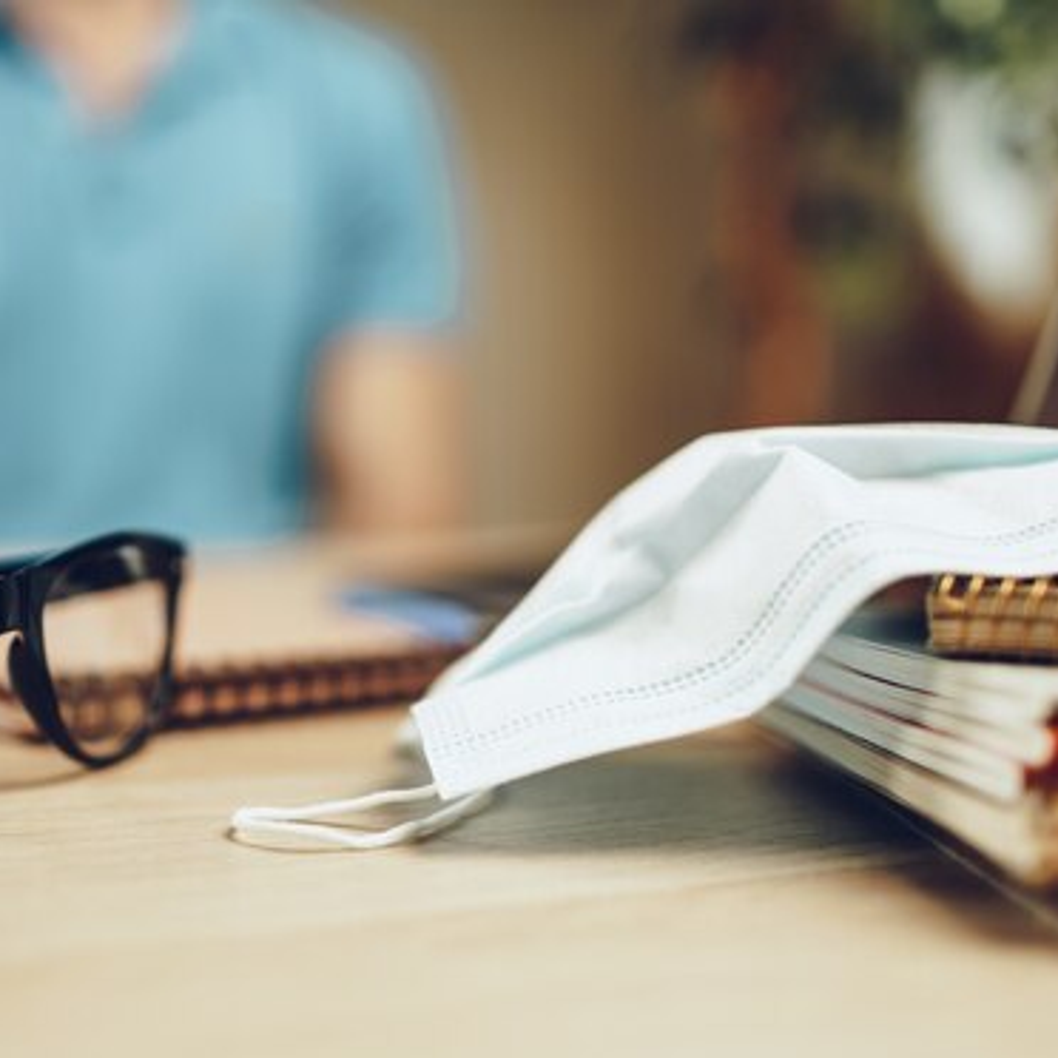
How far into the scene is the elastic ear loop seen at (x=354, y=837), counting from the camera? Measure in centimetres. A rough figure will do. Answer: 33 cm
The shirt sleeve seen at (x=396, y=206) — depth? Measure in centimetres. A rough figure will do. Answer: 109 cm
